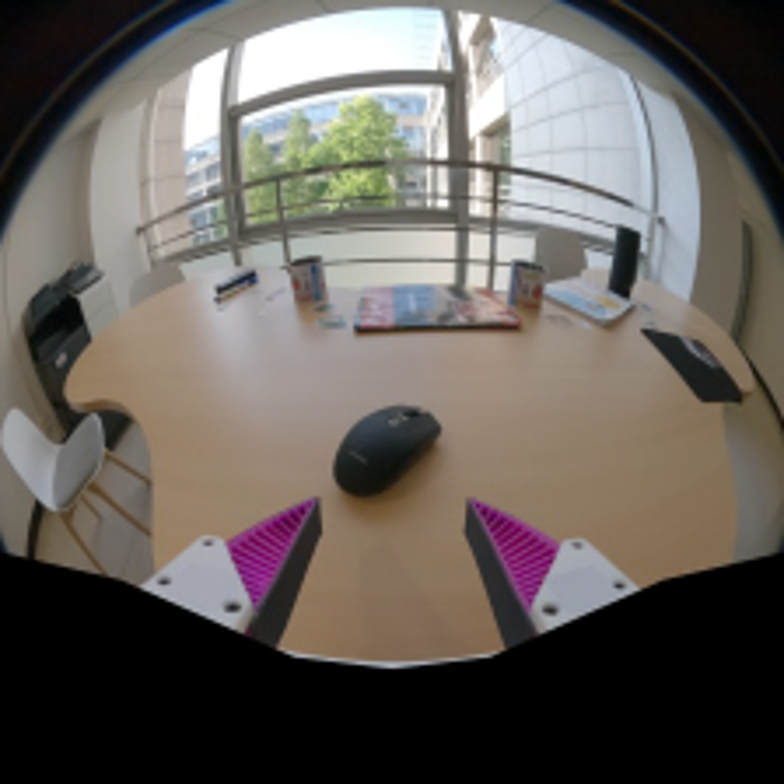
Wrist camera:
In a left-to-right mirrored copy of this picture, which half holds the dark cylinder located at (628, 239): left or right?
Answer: left
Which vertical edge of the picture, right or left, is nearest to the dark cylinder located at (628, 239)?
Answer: right
